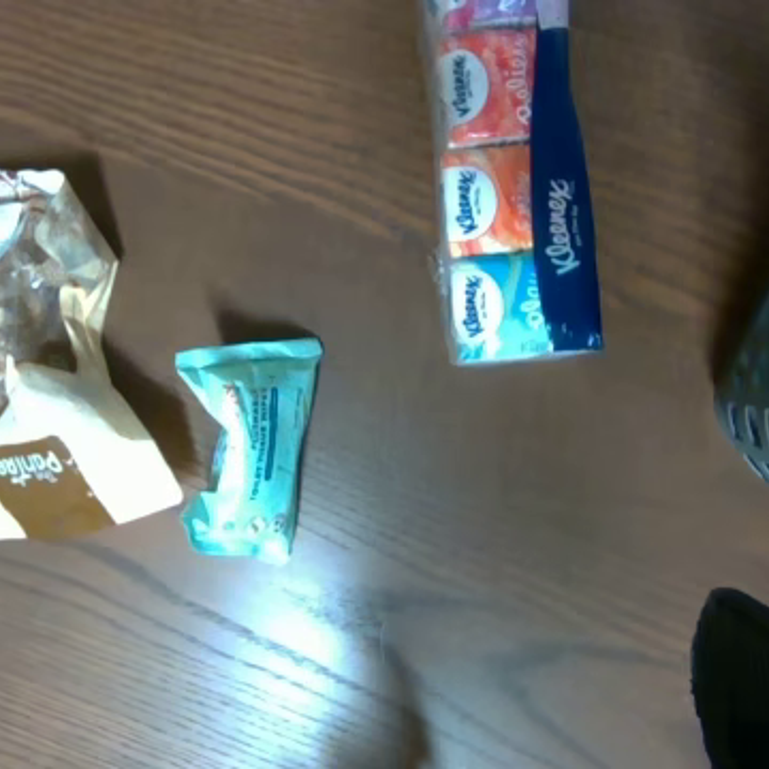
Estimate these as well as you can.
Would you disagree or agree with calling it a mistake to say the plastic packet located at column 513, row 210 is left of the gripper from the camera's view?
Agree.
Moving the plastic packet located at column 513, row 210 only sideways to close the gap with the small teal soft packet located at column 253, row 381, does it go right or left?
Left.
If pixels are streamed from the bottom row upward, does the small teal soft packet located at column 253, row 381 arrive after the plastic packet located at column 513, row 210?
No.
